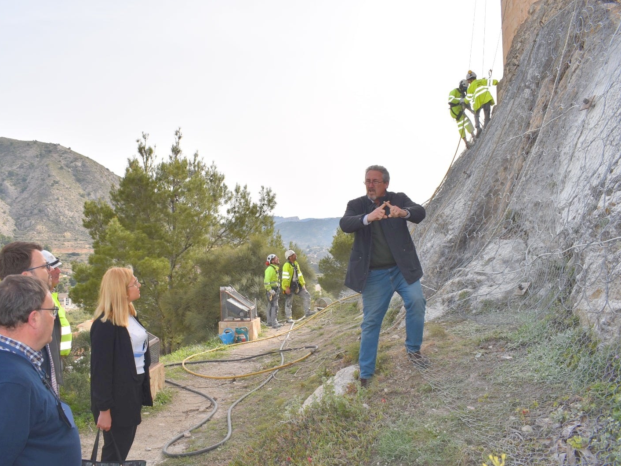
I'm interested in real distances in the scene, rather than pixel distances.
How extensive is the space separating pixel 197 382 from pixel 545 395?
533 centimetres

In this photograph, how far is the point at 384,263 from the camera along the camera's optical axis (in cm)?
412

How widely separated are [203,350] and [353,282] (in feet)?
21.1

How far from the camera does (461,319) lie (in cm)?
525

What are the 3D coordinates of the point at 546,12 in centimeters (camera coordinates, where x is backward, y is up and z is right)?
(-846, 381, 406)

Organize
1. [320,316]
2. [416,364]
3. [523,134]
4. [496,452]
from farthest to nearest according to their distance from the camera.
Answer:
[320,316] → [523,134] → [416,364] → [496,452]

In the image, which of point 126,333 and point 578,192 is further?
point 578,192

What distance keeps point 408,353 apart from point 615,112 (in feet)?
9.85

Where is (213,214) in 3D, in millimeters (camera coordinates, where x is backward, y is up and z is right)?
(-20837, 809, -4224)

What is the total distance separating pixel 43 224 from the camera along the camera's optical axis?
5778cm

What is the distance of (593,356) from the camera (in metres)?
3.18

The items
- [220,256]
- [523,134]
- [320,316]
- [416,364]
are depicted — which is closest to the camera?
[416,364]

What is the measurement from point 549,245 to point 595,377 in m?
2.14

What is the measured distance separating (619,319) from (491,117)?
23.3 feet

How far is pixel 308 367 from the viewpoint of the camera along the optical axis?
6531mm

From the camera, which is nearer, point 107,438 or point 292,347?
point 107,438

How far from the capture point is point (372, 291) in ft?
13.5

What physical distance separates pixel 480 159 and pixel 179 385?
235 inches

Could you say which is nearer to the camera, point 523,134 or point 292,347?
point 523,134

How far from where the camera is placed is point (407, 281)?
4.04 metres

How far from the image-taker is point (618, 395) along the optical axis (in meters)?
2.71

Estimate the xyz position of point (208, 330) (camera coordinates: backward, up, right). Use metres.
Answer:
(-15.37, -3.12, -3.26)

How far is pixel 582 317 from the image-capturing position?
372 cm
